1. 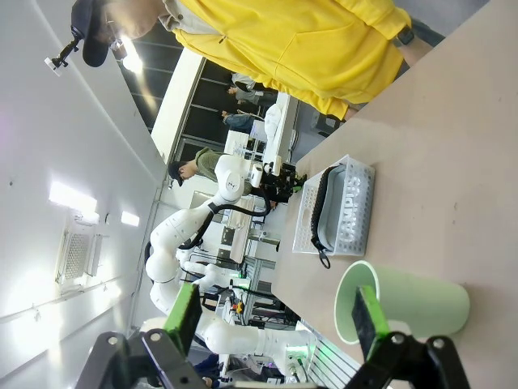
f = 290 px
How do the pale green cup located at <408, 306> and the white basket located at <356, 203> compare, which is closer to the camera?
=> pale green cup
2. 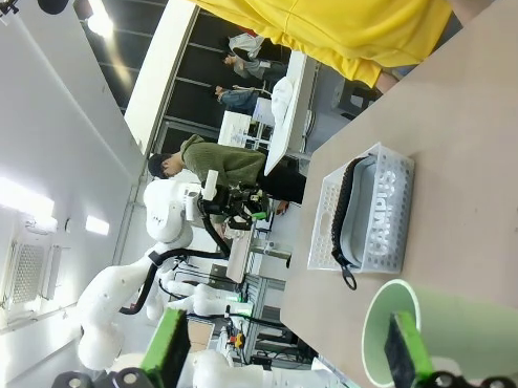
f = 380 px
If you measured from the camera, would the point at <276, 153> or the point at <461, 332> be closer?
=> point at <461, 332>
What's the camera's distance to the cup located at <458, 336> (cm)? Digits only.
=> 24.7
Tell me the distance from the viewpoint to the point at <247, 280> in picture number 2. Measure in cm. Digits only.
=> 256.4
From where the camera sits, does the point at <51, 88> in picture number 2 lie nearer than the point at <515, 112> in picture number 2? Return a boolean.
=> false
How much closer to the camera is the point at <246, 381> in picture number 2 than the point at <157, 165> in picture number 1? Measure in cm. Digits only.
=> 428.4
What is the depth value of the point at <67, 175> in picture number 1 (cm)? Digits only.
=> 229.7
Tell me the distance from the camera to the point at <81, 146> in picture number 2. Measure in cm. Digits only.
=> 344.6
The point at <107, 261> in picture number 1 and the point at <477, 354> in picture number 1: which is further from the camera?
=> point at <107, 261> in picture number 1
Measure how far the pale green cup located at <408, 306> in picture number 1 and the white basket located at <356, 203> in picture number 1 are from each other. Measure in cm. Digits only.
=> 35.3
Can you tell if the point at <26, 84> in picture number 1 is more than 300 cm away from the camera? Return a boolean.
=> false
